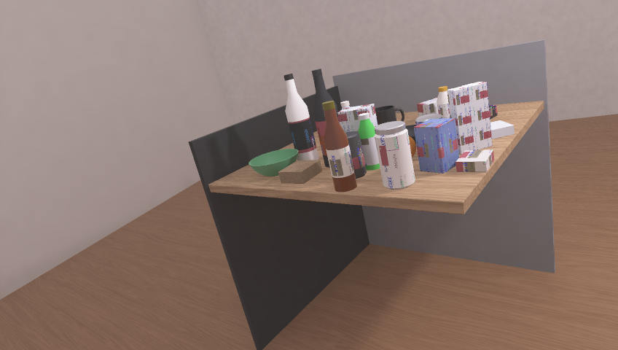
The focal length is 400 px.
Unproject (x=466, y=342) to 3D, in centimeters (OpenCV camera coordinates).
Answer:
(56.1, 59.5, 140.8)

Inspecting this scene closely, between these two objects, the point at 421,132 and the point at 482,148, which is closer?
the point at 421,132

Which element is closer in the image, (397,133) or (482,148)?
(397,133)

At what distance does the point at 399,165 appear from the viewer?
0.93m

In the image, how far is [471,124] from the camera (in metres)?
1.07

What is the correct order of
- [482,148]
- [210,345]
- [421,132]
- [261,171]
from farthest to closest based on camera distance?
[210,345], [261,171], [482,148], [421,132]

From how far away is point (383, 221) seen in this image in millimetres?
2100

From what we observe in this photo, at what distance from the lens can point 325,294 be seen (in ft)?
6.12

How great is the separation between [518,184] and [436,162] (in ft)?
2.64

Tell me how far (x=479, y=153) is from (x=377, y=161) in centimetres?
27.3

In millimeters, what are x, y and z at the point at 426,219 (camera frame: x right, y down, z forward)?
(574, 215, 1930)

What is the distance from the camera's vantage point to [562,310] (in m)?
1.45

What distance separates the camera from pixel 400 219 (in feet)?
6.65

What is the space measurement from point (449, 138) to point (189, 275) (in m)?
1.86

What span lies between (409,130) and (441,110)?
0.14 metres

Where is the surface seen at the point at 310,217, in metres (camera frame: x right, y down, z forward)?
(0.005, 0.196, 1.820)

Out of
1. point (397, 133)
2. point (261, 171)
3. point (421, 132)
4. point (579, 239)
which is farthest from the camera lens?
point (579, 239)

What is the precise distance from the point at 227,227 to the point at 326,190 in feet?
1.79

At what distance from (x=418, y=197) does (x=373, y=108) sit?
1.249 ft

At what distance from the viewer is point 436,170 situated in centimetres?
100.1

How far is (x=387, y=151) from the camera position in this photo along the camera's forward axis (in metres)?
0.93

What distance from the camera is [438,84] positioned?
5.407 ft
